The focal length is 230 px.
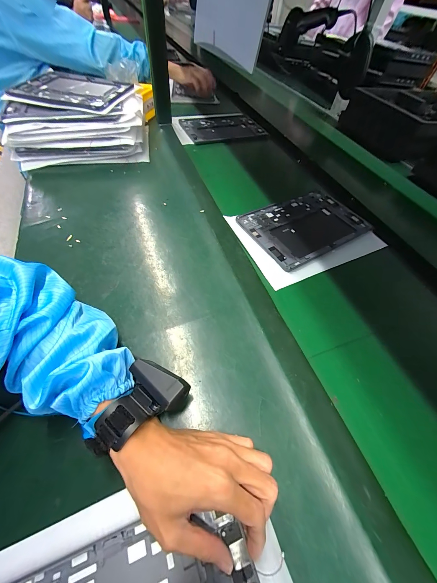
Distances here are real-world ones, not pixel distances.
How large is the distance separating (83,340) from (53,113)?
0.59 meters

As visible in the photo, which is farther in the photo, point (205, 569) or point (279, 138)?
point (279, 138)

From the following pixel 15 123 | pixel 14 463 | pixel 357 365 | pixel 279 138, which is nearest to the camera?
pixel 14 463

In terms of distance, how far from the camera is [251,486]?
0.21 meters

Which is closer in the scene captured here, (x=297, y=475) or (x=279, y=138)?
(x=297, y=475)

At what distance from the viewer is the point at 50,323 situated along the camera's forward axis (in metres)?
0.25

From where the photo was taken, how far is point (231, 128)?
0.79 m

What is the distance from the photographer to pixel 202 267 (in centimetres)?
40.2

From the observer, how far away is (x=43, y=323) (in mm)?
251

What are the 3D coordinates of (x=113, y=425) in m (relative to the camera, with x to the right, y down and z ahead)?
(-0.097, 0.124, 0.212)

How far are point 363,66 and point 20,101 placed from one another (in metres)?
1.12

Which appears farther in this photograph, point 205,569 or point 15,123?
point 15,123

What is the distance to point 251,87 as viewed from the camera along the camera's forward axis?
1.16 m

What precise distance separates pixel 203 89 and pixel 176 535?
1.18 meters

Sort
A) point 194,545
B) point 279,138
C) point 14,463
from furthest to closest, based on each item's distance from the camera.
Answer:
point 279,138, point 14,463, point 194,545

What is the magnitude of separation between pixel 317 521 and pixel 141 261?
40.6 centimetres

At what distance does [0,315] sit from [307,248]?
46.7cm

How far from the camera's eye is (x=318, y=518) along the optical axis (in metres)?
0.23

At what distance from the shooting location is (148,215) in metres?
0.48

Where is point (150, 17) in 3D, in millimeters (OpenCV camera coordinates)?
(-160, -642, 529)

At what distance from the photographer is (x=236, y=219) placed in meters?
0.49

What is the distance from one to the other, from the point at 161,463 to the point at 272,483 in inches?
4.04

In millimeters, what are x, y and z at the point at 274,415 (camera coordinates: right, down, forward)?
(67, 149, 277)
